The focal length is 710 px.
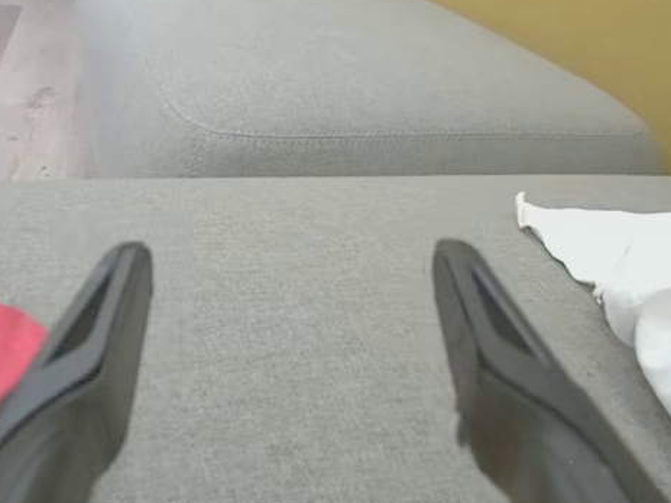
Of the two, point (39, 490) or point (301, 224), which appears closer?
point (39, 490)

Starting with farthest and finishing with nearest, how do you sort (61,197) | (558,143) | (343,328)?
(558,143)
(61,197)
(343,328)

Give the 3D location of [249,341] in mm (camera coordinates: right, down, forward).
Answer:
(-34, 35, 279)

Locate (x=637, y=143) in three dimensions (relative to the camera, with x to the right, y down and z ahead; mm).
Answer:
(335, -121, 804)

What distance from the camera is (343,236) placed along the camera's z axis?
370 mm

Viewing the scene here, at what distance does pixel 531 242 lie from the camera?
1.275ft

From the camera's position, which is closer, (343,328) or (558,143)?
(343,328)

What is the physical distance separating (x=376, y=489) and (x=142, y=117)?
1.785 feet

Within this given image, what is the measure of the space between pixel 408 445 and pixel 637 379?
0.353ft

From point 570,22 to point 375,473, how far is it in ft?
3.01

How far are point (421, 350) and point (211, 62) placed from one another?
0.52 meters

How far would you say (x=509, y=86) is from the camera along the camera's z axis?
0.80 metres

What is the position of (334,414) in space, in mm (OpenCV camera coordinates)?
(0, 57, 252)

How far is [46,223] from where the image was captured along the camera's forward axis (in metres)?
0.35

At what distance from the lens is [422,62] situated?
0.80 m

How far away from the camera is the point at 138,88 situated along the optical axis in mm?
728

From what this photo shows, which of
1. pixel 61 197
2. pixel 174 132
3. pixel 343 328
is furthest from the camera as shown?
pixel 174 132

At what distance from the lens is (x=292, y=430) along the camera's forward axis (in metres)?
0.24

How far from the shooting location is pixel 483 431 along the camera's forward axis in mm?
86

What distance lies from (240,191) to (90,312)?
1.085 ft

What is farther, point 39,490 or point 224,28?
point 224,28

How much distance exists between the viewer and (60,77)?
159.7cm

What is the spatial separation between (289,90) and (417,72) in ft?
0.54
